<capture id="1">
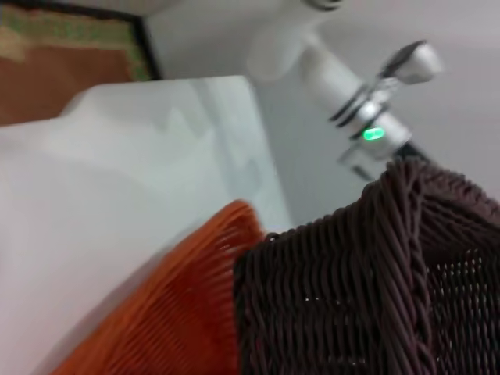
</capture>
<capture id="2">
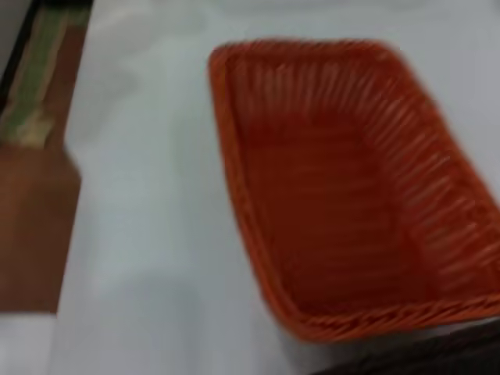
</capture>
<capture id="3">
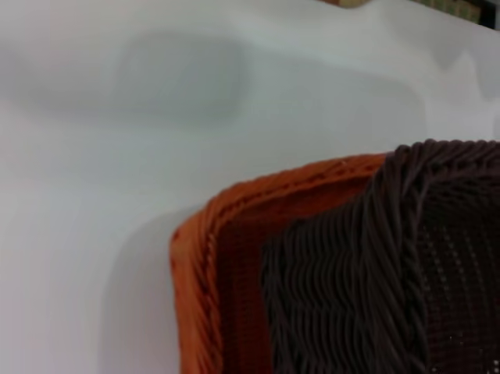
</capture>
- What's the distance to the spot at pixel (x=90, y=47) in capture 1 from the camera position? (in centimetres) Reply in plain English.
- Measured from the camera, the spot at pixel (x=90, y=47) in capture 1 is 159.3 cm away.
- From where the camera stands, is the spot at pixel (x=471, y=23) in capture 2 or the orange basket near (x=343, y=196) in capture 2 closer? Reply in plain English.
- Between the spot at pixel (x=471, y=23) in capture 2 and the orange basket near (x=343, y=196) in capture 2, the one closer to the camera is the orange basket near (x=343, y=196) in capture 2.
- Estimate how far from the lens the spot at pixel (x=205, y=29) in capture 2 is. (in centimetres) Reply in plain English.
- The camera sees the spot at pixel (x=205, y=29) in capture 2 at a depth of 59.9 cm.
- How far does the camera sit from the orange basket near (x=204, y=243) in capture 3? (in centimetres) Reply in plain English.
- The orange basket near (x=204, y=243) in capture 3 sits 24.0 cm from the camera.
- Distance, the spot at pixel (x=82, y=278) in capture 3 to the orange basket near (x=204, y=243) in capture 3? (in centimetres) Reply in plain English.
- The straight-line distance between the spot at pixel (x=82, y=278) in capture 3 and the orange basket near (x=204, y=243) in capture 3 is 10.8 cm.
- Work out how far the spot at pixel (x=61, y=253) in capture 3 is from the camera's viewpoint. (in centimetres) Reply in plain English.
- The z-distance from the camera to the spot at pixel (x=61, y=253) in capture 3 is 29.3 cm.
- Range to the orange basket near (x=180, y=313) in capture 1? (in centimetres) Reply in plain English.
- The distance from the camera to the orange basket near (x=180, y=313) in capture 1 is 45.3 cm.
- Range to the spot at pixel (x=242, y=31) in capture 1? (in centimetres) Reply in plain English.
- Looking through the camera, the spot at pixel (x=242, y=31) in capture 1 is about 159.0 cm away.
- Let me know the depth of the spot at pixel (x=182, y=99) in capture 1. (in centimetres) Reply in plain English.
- The depth of the spot at pixel (x=182, y=99) in capture 1 is 57.0 cm.
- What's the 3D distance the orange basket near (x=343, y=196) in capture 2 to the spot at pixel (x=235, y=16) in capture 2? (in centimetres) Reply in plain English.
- The 3D distance between the orange basket near (x=343, y=196) in capture 2 and the spot at pixel (x=235, y=16) in capture 2 comes to 30.8 cm.
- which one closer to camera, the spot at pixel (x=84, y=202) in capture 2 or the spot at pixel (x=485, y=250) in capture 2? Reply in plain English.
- Depth-wise, of the spot at pixel (x=84, y=202) in capture 2 and the spot at pixel (x=485, y=250) in capture 2, the nearer is the spot at pixel (x=485, y=250) in capture 2.
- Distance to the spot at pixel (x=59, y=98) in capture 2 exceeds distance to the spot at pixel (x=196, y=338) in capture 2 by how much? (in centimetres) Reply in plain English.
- The distance from the camera to the spot at pixel (x=59, y=98) in capture 2 minus the distance to the spot at pixel (x=196, y=338) in capture 2 comes out to 112.7 cm.
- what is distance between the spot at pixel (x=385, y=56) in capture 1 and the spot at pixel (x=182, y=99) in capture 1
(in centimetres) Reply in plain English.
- The spot at pixel (x=385, y=56) in capture 1 and the spot at pixel (x=182, y=99) in capture 1 are 94.1 cm apart.
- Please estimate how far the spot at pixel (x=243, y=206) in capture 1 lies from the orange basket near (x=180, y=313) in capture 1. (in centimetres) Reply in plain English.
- The orange basket near (x=180, y=313) in capture 1 lies at a distance from the spot at pixel (x=243, y=206) in capture 1 of about 11.9 cm.
